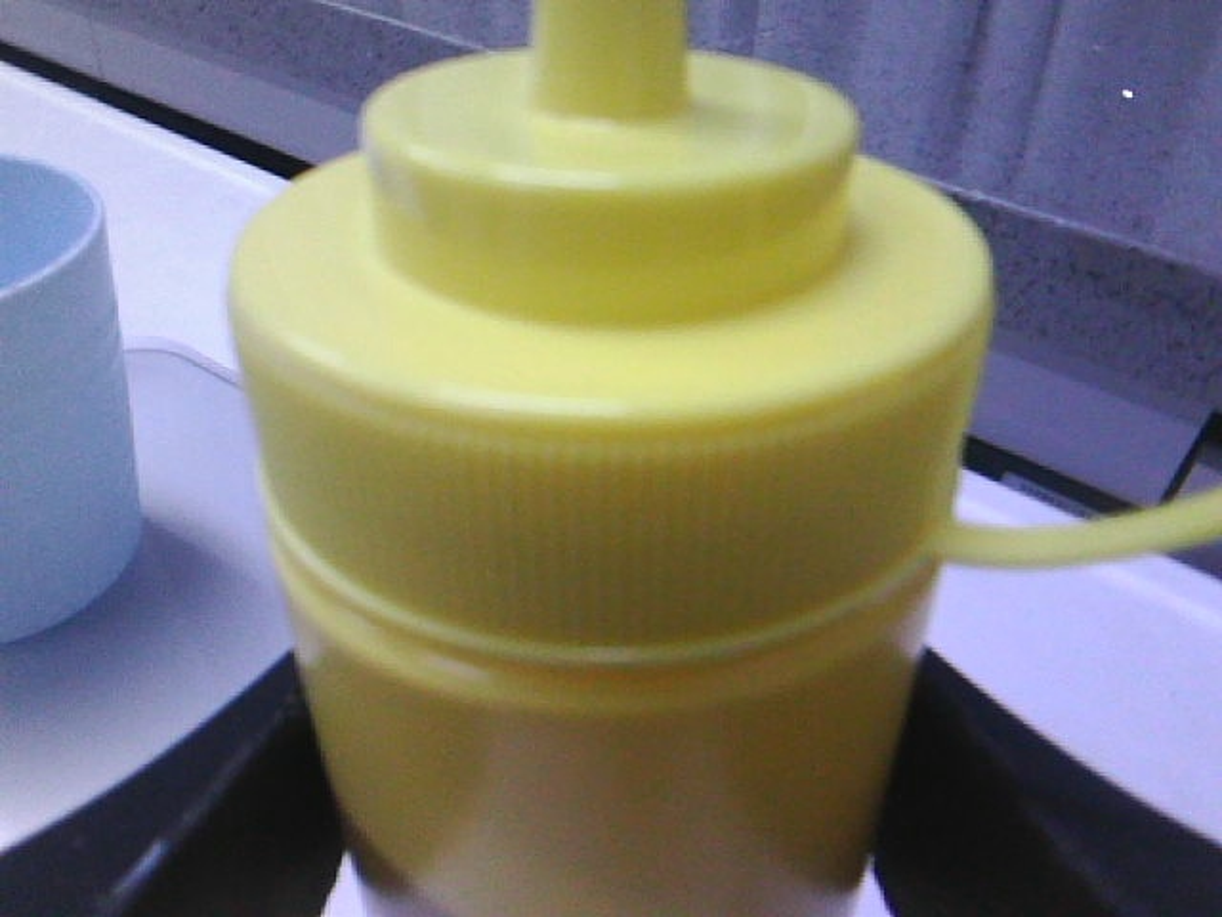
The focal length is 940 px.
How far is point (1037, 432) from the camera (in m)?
0.333
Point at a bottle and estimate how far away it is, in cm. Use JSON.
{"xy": [613, 354], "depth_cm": 5.7}
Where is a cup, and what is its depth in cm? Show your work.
Location: (69, 501)
Opposite edges: (70, 176), (70, 616)
Apparent span = 616 - 176 = 440 px
Real span: about 9.2 cm
Depth = focal length * real span / apparent span = 940 * 9.2 / 440 = 19.7 cm
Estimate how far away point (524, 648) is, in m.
0.062
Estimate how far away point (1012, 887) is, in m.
0.076
